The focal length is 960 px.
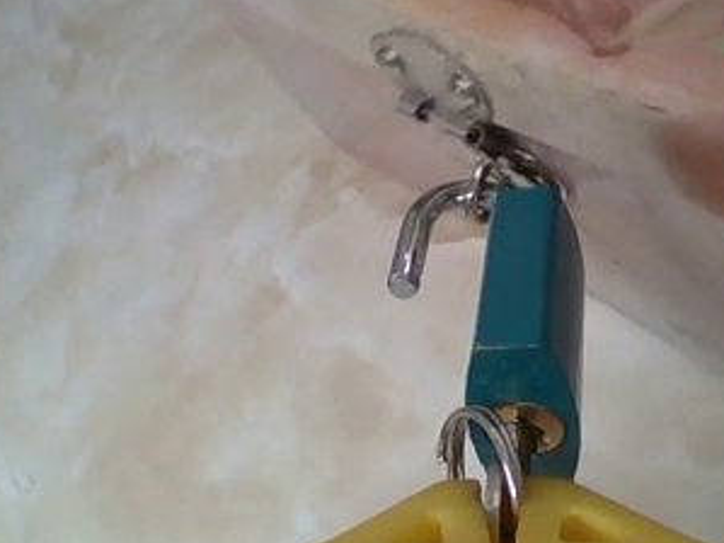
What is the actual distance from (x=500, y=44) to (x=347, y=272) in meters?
0.125

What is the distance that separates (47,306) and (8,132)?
105mm

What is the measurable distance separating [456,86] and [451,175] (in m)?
0.055

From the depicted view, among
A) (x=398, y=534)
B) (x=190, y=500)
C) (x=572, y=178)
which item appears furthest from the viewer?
(x=190, y=500)

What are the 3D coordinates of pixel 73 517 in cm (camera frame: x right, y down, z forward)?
(-6.3, 5.4, 22.6)

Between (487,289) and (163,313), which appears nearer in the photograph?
(487,289)

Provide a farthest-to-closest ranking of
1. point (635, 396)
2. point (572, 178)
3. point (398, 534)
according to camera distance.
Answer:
point (635, 396)
point (572, 178)
point (398, 534)

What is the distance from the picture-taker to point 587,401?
0.171 m

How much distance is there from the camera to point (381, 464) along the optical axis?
0.618 ft

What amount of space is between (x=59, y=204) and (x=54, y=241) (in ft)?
0.052

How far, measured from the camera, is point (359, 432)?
19.5 cm

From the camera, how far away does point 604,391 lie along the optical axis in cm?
17.0

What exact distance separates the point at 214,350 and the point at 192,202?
0.055 metres

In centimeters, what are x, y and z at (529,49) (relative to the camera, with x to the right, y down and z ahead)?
(1.8, -2.3, 9.8)

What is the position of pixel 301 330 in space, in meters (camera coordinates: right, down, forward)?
(-0.013, 0.013, 0.220)

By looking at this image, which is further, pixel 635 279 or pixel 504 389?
pixel 635 279

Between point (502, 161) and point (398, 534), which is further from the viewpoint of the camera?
point (502, 161)

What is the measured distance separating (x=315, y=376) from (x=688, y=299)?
9.9 centimetres

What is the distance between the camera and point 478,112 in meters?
0.122

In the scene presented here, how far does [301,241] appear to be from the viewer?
23.7 centimetres

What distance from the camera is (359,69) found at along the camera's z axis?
151 mm

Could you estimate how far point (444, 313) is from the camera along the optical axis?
20.0 centimetres

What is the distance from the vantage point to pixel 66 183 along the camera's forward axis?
313 mm
